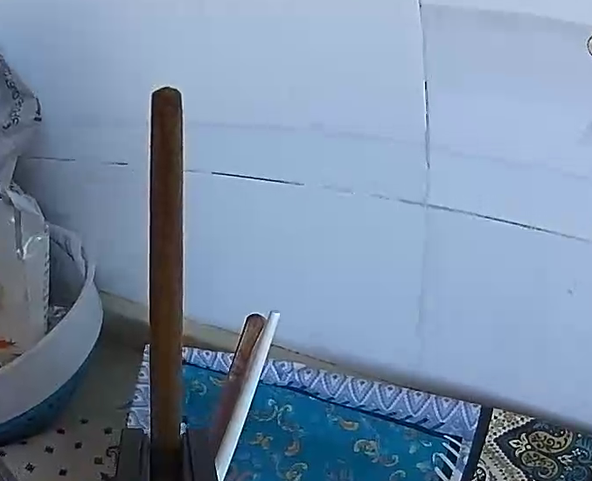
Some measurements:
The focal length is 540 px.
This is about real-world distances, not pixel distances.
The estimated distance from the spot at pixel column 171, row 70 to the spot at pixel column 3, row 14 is 13.7 centimeters.
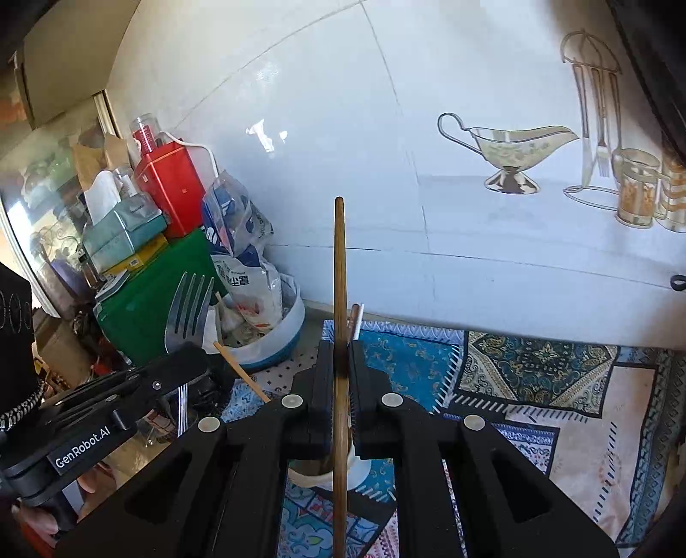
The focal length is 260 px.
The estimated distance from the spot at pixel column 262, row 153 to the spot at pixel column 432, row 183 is 23.7 centimeters.
